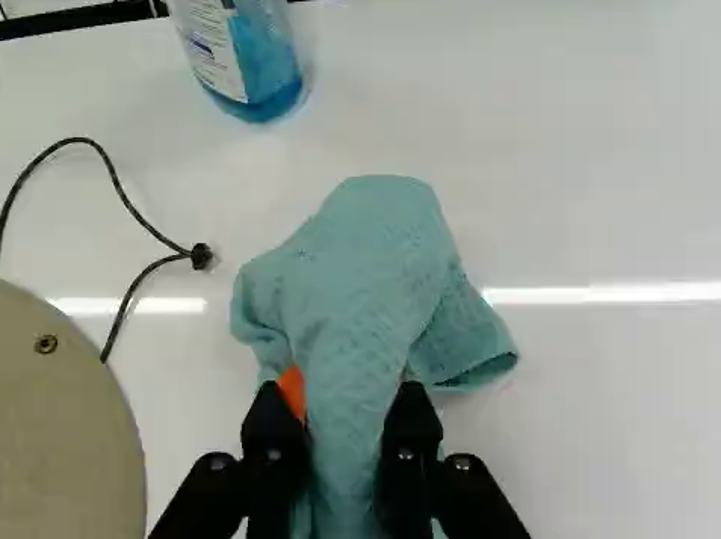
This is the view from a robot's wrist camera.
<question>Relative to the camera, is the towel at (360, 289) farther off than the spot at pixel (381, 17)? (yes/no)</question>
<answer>No.</answer>
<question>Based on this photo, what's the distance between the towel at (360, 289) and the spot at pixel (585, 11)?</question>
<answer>384 mm.</answer>
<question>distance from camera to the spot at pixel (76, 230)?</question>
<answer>254 mm.</answer>
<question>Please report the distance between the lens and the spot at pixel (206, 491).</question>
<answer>104 mm.</answer>
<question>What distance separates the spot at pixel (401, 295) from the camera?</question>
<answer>126 mm.</answer>
